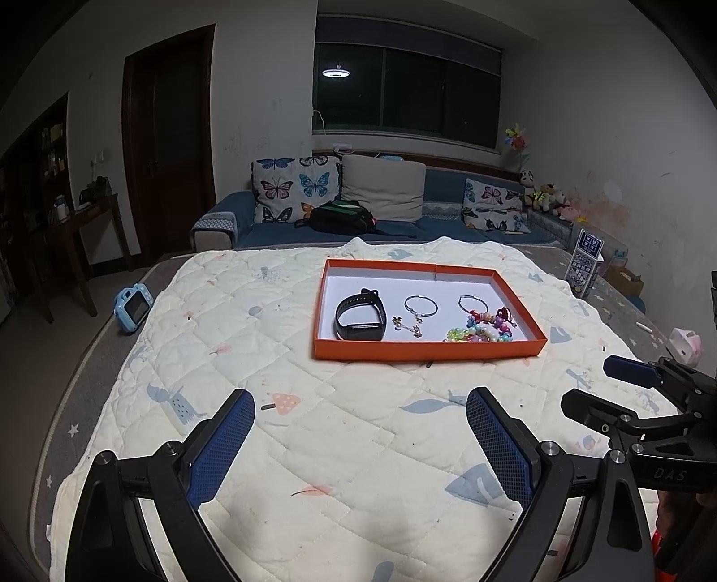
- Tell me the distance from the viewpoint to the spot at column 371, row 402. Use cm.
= 26.0
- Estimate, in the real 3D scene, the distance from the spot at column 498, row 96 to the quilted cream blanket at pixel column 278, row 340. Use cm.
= 353.3
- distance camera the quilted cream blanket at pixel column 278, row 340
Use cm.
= 32.3
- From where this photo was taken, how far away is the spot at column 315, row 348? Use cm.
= 29.2
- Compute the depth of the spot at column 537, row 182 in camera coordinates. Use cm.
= 198.7
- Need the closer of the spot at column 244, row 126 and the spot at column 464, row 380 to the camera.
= spot at column 464, row 380
